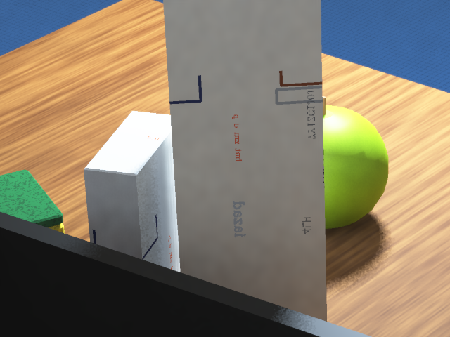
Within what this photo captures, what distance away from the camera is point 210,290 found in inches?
32.66

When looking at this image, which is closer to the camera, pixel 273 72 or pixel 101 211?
pixel 273 72

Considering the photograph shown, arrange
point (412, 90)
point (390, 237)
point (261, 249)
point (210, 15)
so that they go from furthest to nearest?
point (412, 90), point (390, 237), point (261, 249), point (210, 15)

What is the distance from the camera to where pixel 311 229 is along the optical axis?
89.1cm

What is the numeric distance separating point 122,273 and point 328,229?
20.1 cm

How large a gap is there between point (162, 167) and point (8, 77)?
0.30 m

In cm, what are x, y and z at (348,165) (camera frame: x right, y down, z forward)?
(6.6, -0.2, 98.5)

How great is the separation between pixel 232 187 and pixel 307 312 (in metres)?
0.08

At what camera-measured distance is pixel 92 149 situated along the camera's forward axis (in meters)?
1.12

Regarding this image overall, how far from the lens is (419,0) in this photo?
3.01m

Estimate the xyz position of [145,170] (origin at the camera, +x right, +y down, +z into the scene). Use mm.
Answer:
(-39, 1, 916)

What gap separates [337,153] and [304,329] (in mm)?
204

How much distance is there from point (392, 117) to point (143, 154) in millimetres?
263

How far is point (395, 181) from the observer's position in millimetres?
1067

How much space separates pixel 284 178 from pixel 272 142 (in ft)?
0.07

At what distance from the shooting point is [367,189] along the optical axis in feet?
3.26

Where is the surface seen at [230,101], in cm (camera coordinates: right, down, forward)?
(0.2, -3.1, 85.8)

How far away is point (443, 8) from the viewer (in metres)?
2.98

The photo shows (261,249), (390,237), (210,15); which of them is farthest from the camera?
(390,237)

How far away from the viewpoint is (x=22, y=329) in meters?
0.91

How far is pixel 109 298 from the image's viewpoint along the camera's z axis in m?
0.86

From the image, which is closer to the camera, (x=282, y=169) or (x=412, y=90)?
(x=282, y=169)

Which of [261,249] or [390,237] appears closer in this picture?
[261,249]
